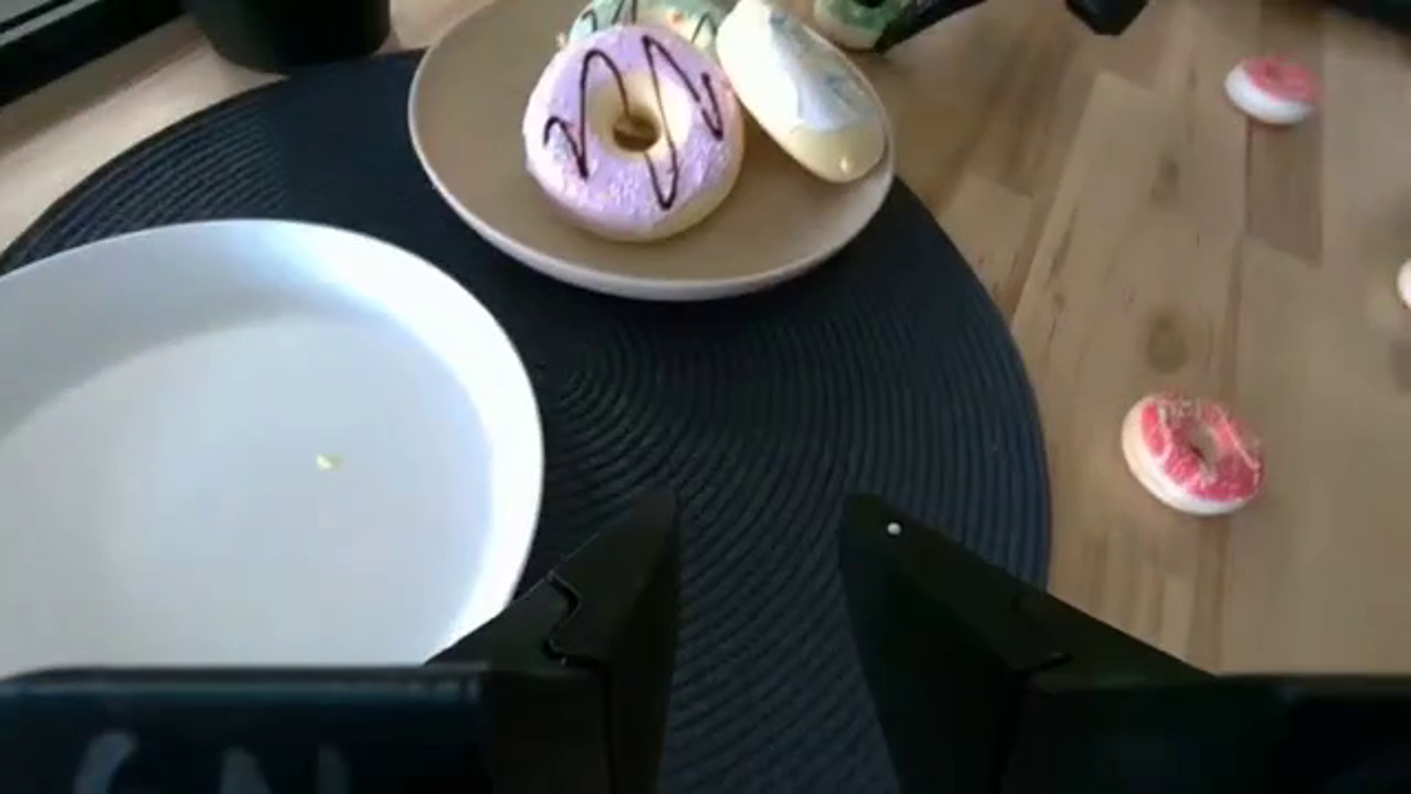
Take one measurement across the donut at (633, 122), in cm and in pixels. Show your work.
Physical size ≈ 8.3 cm
Opposite edges: (523, 133), (741, 133)
Size in the image = 741 - 523 = 218 px
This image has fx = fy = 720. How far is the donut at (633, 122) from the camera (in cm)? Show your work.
Distance from the camera = focal length × physical size / size in the image = 720 × 8.3 / 218 = 27.4 cm
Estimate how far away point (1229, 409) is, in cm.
29.6
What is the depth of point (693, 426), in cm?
25.5
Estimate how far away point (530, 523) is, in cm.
20.4
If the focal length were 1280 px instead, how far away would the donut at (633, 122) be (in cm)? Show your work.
Distance from the camera = focal length × physical size / size in the image = 1280 × 8.3 / 218 = 48.7 cm
